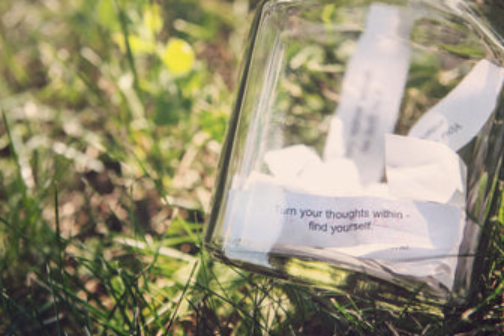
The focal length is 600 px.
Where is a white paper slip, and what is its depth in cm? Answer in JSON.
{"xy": [341, 221], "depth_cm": 16.0}
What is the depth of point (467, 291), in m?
0.16
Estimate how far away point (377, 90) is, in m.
0.20
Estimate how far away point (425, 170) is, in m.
0.16
